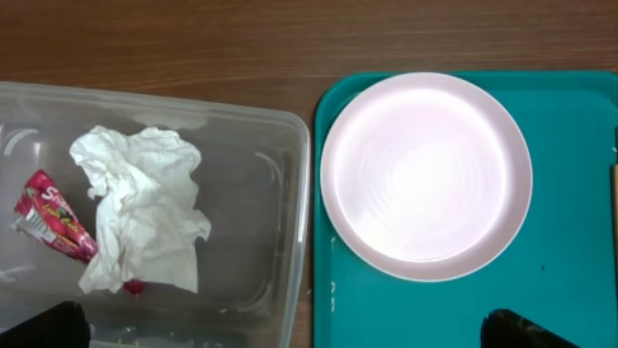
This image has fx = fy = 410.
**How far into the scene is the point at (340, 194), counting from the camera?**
38.4 centimetres from the camera.

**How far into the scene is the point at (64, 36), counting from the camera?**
40.5 centimetres from the camera.

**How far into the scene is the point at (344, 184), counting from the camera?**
38.6 centimetres from the camera.

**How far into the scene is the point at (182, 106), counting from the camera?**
30.5 centimetres from the camera.

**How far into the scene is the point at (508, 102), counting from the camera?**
40.2 centimetres from the camera.

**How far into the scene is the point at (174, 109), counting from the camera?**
31.4 centimetres from the camera.

